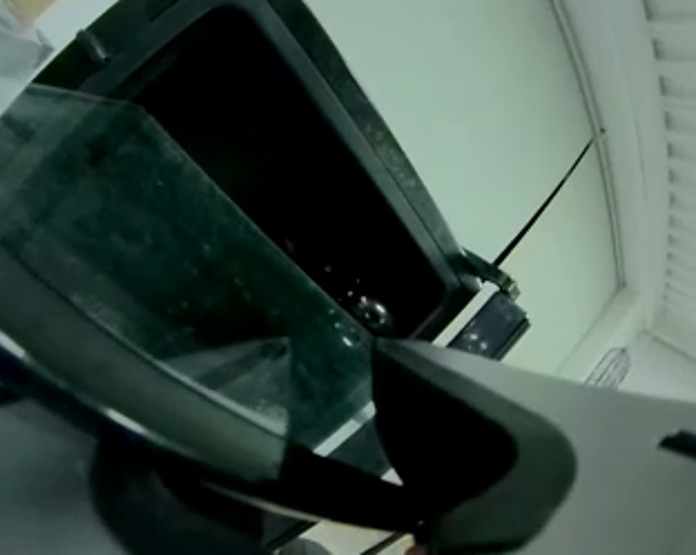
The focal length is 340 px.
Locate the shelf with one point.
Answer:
[123,261]

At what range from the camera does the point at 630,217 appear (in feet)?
6.66

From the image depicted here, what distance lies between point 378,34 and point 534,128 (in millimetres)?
949

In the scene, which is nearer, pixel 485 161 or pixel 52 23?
pixel 52 23

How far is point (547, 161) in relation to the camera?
1.54 meters

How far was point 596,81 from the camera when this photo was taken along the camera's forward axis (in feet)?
4.55

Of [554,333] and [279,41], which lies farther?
[554,333]

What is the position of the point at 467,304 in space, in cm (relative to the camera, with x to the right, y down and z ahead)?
(12.2, 3.0, 34.7)

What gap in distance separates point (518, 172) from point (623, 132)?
2.856ft

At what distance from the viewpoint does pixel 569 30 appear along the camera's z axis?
1.20 m

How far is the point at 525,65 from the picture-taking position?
121.9cm

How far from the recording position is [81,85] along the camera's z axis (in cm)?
12.1

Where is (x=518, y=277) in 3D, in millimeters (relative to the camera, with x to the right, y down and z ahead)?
(945, 33, 1812)

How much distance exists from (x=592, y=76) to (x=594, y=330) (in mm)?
2149

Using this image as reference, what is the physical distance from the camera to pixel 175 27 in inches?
5.00

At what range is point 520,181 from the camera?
4.936 feet

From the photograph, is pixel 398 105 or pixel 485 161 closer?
pixel 398 105

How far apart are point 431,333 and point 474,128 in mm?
1201
